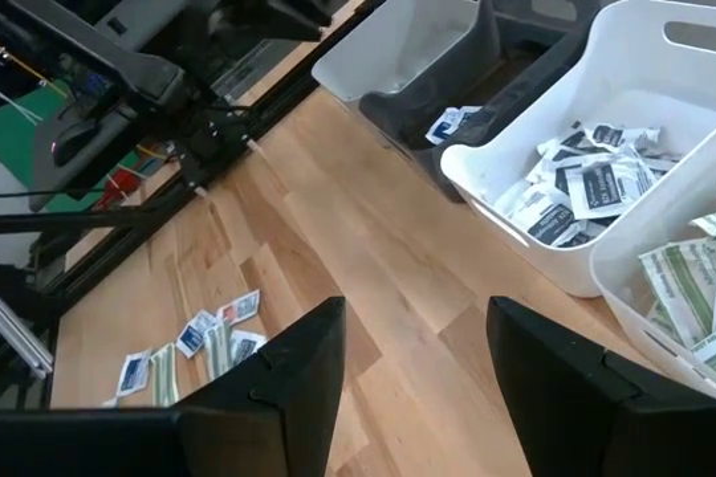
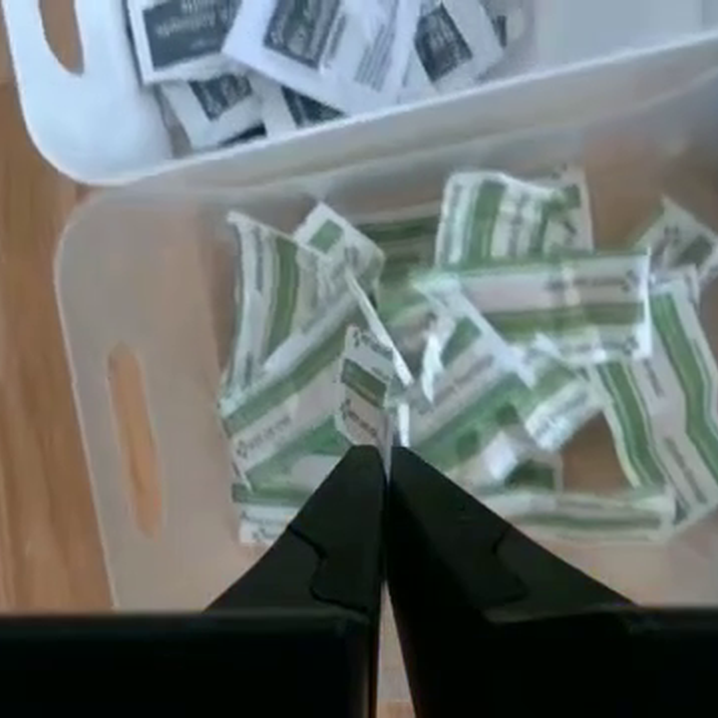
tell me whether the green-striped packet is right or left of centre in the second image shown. right
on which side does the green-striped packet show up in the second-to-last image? right
